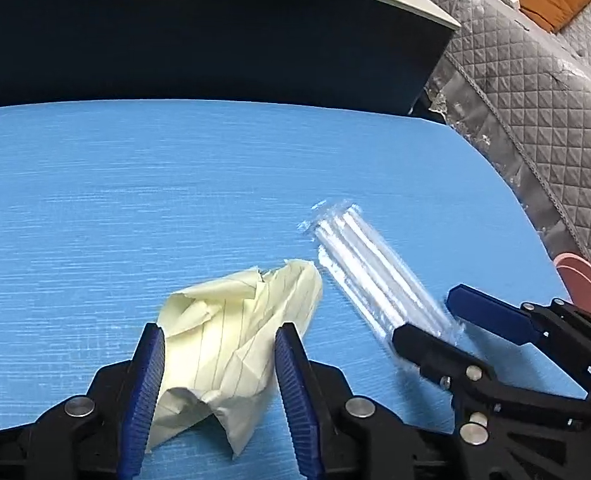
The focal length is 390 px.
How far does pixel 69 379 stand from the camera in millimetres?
123

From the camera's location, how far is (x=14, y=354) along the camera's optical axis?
0.118 m

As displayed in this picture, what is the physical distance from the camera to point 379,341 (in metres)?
0.184

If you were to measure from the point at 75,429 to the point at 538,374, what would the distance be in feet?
0.871

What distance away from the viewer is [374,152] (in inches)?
10.91

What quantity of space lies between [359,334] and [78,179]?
16.1 cm

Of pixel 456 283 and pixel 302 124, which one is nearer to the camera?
pixel 456 283

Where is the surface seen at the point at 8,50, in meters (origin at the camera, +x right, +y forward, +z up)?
(-0.164, 0.164, 0.115)

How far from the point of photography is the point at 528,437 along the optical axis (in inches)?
4.07

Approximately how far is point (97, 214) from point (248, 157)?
9.6cm

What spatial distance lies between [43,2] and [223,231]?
0.167 meters

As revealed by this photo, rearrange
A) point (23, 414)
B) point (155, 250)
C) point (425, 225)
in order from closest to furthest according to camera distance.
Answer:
point (23, 414) → point (155, 250) → point (425, 225)

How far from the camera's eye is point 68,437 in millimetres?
58

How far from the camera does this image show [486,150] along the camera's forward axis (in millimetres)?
812

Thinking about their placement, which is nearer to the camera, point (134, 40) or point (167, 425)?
point (167, 425)

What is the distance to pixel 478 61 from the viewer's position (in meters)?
0.783

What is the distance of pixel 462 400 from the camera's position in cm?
13.1

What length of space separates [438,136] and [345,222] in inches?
6.98

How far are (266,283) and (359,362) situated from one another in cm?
6.5

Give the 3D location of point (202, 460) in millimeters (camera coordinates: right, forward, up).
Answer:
(-31, 126, -83)

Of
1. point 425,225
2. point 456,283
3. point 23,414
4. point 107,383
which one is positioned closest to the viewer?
point 107,383

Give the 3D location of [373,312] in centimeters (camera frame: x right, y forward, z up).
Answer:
(4.0, 19.3, -3.6)

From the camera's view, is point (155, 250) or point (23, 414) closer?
point (23, 414)
